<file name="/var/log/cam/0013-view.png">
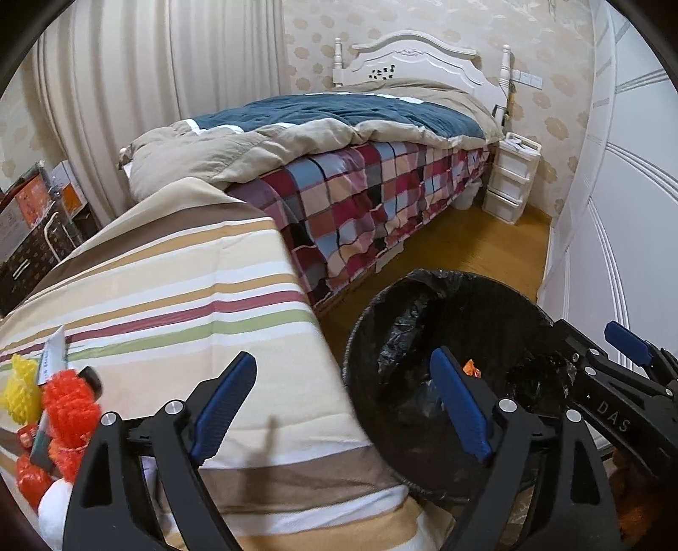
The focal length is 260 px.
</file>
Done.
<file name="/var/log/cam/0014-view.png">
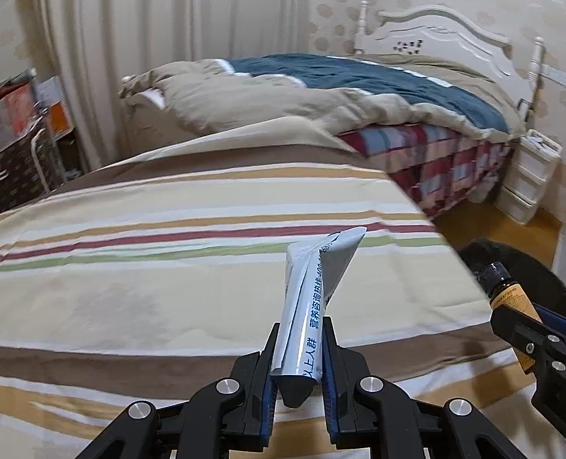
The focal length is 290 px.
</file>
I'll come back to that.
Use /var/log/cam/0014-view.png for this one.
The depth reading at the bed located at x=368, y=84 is 60.6 cm.
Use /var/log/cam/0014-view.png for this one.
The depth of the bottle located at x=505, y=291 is 12.7 cm.
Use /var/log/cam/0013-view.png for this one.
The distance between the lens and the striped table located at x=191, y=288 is 20.0 cm.
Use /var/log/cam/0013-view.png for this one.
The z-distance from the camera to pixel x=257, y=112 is 82.6 cm.
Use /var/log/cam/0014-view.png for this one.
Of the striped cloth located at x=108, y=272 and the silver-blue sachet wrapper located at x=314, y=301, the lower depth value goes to the silver-blue sachet wrapper.
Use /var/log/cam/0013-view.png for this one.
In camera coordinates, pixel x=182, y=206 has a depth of 26.5 cm.
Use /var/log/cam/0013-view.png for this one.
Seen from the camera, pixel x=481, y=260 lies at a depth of 119.3 cm.
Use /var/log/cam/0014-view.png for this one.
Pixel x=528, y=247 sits 122.1 cm from the camera.
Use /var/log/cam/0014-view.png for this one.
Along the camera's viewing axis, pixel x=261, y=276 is 21.6 cm out.
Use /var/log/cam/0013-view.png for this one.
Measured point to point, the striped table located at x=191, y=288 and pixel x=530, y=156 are 173.0 cm apart.
